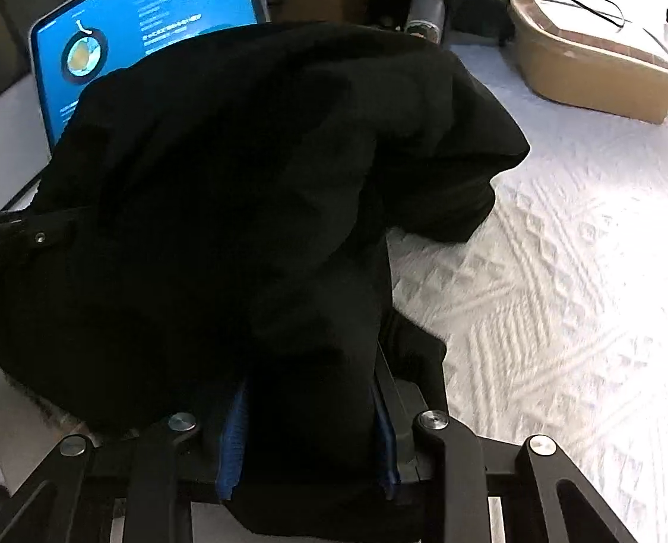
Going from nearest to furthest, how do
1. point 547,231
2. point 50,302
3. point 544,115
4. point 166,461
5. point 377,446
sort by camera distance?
1. point 166,461
2. point 377,446
3. point 50,302
4. point 547,231
5. point 544,115

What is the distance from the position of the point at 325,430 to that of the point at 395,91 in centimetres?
8.6

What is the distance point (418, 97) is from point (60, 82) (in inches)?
13.91

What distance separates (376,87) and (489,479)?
96mm

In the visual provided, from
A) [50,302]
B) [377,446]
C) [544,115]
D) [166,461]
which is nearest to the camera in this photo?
[166,461]

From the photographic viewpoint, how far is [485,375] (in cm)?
12.6

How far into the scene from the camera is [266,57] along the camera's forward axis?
0.093m

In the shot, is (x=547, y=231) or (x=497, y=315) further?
(x=547, y=231)

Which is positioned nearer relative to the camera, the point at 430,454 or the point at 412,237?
the point at 430,454

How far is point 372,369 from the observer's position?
0.290 feet

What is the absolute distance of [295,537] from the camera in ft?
0.326

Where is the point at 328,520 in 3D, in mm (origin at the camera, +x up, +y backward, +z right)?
(-72, -88, 0)

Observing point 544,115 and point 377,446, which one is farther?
point 544,115

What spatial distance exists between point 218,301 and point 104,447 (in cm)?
5.1

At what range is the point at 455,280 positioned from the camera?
0.508 feet

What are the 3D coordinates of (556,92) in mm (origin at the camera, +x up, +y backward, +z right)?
(137, -224, 179)

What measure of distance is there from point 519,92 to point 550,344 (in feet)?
0.740

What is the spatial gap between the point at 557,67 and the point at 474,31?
0.609 feet

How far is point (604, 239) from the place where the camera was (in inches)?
5.91

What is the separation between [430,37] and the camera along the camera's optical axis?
227 millimetres

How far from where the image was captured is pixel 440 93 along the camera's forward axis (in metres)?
0.089

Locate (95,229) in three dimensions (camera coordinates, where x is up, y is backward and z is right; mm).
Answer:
(17, -128, -98)

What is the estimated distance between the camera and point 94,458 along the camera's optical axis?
0.060 meters
